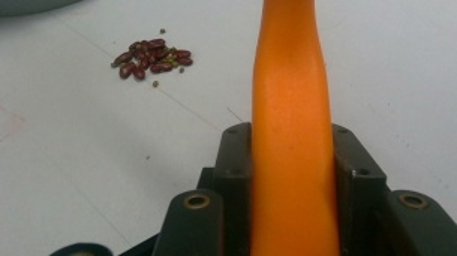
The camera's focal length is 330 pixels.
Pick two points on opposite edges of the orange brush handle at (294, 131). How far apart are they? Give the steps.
True size: about 2.1 cm
Edge pixels: (254, 133), (330, 130)
Apparent size = sqrt((330 - 254)^2 + (133 - 130)^2) = 76 px
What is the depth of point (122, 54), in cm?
28.4
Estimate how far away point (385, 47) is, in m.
0.282
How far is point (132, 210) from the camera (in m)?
0.200
